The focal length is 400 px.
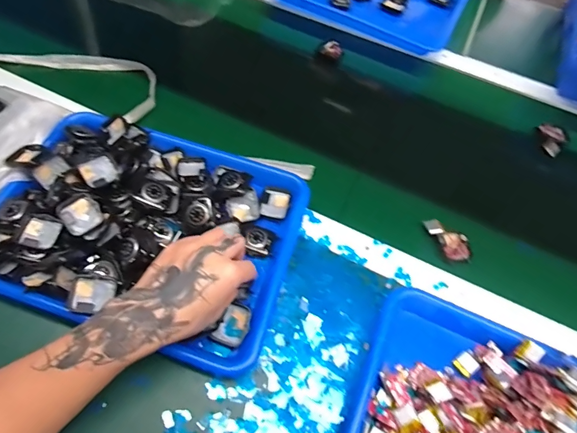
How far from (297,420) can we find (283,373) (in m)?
0.043

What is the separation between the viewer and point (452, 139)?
2.773 ft

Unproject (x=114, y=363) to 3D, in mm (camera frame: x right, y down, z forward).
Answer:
(-140, 118, 311)

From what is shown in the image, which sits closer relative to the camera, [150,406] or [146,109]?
[150,406]

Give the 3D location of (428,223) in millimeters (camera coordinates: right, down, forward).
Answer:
(173, 8, 509)

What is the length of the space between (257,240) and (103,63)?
39.4 centimetres

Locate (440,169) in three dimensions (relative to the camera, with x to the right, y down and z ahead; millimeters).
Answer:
(322, -99, 874)

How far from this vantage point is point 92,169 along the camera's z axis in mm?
442

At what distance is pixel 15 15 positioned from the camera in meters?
0.825

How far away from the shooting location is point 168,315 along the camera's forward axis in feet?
1.062

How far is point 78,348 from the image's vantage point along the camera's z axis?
30.8 centimetres

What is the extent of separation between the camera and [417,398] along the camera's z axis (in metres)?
0.391

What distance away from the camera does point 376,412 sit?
367 millimetres

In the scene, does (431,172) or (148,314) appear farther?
(431,172)

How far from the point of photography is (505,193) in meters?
0.797

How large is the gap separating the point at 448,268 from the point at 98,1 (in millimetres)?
1029

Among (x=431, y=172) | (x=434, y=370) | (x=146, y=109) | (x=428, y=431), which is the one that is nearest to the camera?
(x=428, y=431)

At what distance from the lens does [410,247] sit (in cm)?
49.4

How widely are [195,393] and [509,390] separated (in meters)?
0.296

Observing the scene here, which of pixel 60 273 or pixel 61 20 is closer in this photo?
pixel 60 273

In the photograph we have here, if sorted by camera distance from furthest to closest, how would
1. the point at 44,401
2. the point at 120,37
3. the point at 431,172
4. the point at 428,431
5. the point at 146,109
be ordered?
1. the point at 120,37
2. the point at 431,172
3. the point at 146,109
4. the point at 428,431
5. the point at 44,401

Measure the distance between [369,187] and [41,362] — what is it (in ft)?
1.382

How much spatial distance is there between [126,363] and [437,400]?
0.283m
